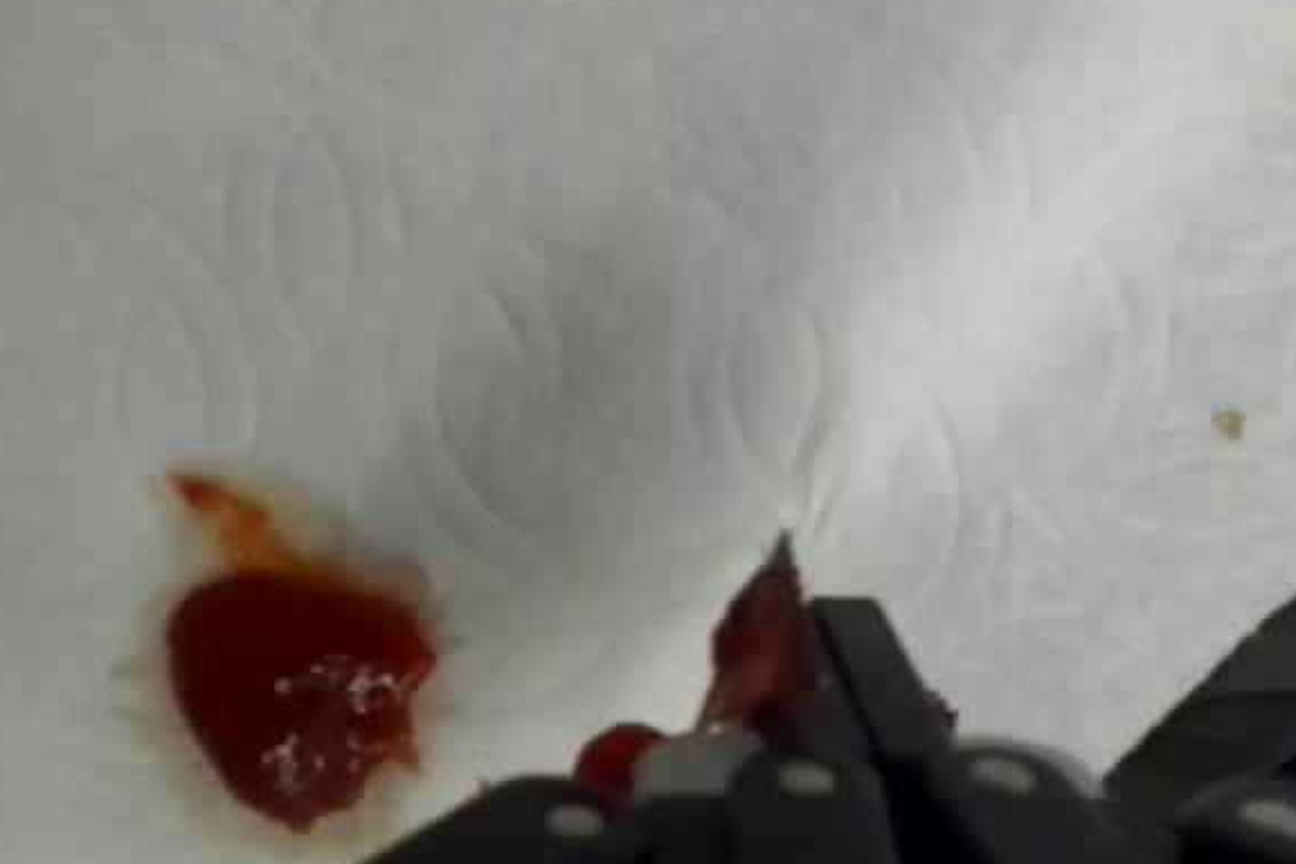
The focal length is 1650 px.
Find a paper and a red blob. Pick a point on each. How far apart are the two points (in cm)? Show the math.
Paper: pixel (671, 59), depth ≈ 19.0 cm
Red blob: pixel (298, 700), depth ≈ 20.7 cm
Gap across the image ≈ 8.8 cm
Depth gap = 20.7 − 19.0 = 1.7 cm
Straight-line distance = √(gap across the image² + depth gap²) = √(8.8² + 1.7²) = 9.0 cm
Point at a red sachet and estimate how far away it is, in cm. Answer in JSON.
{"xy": [763, 644], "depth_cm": 15.4}
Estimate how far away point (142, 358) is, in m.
0.197
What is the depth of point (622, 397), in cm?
20.1
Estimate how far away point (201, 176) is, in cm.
19.1
